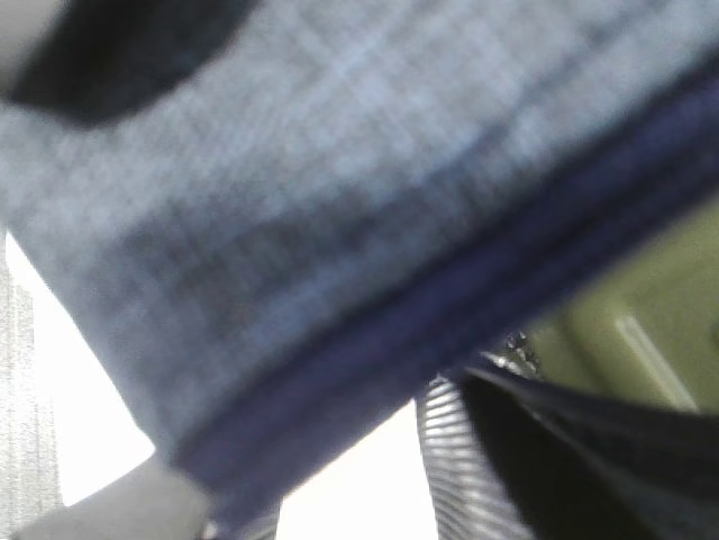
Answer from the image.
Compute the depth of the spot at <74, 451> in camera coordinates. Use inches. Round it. 9 in
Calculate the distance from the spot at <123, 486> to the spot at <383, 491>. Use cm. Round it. 14 cm
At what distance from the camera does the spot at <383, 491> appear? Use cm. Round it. 19 cm
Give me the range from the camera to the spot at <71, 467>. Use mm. 237 mm
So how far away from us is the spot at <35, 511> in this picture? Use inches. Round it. 9 in
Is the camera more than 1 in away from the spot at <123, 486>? yes
